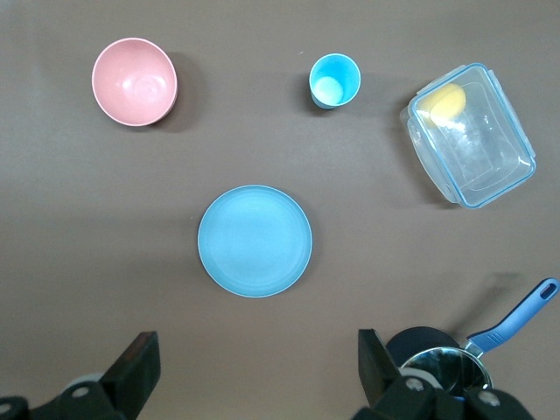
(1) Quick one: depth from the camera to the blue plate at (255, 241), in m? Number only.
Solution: 0.613
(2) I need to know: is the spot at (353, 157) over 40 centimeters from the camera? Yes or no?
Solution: yes
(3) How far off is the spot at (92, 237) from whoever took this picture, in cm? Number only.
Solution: 61.7
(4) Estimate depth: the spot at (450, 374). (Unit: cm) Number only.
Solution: 58.5
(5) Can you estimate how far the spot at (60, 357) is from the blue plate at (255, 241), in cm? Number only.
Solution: 43.8
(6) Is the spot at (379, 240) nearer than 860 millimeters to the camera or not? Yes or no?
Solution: yes
